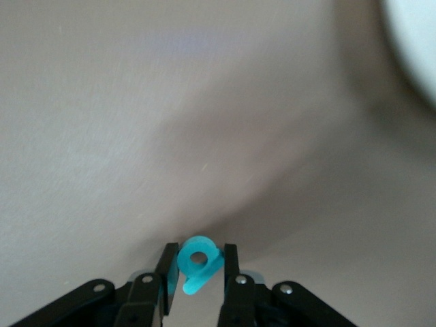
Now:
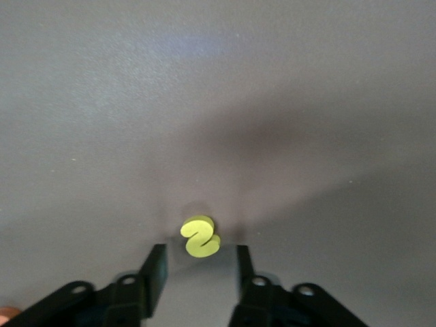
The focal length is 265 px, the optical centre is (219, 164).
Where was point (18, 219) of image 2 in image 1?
out of view
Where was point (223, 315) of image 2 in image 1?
out of view
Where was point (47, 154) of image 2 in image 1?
out of view
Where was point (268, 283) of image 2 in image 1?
on the gripper
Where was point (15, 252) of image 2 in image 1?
out of view
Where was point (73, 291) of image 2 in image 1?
on the gripper
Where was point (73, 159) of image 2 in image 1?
out of view
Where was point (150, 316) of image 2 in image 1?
on the gripper
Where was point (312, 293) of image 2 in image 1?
on the gripper
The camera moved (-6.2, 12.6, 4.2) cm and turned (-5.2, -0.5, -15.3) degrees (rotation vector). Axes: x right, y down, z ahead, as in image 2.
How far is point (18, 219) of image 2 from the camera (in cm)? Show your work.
In image 1: out of view, so can't triangulate
Depth by eye ≈ 16.8 cm
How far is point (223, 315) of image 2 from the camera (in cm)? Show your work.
In image 1: out of view, so can't triangulate
Depth by eye ≈ 17.8 cm
